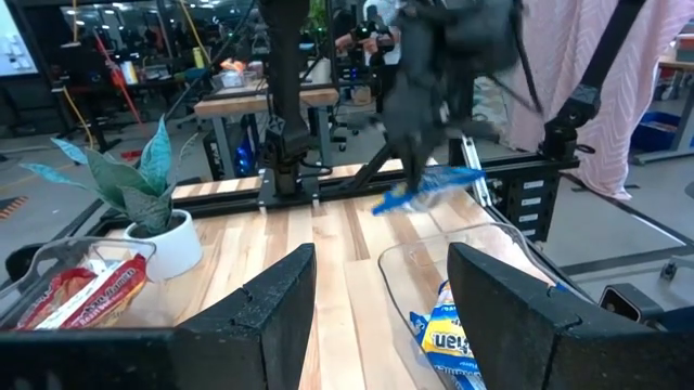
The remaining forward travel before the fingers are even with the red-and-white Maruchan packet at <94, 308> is 18.7 centimeters.
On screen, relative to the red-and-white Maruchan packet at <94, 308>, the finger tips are higher.
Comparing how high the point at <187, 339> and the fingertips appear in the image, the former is lower.
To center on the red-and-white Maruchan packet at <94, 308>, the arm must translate left.
